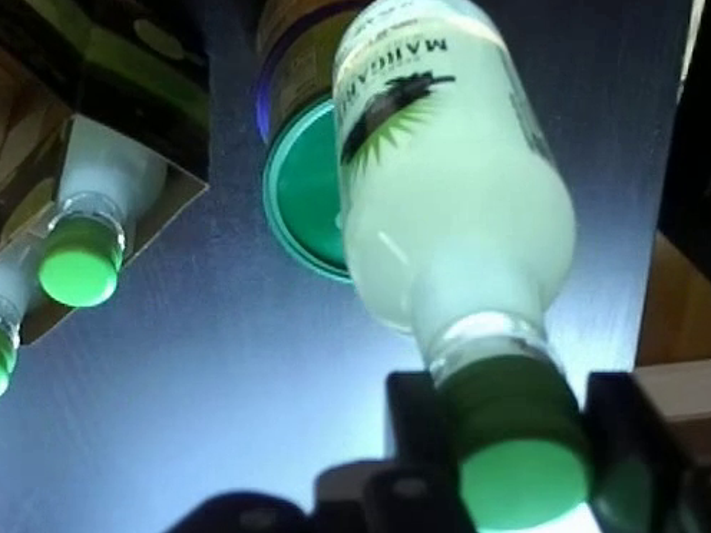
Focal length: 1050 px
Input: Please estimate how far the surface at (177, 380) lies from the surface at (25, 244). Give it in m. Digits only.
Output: 0.241
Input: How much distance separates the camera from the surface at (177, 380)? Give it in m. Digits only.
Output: 0.591
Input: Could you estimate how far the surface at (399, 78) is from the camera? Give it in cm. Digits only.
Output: 23.3
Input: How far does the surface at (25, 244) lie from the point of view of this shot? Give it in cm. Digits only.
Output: 36.2
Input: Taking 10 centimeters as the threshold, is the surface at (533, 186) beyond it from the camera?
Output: Yep.
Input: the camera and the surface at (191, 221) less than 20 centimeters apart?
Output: Nope.
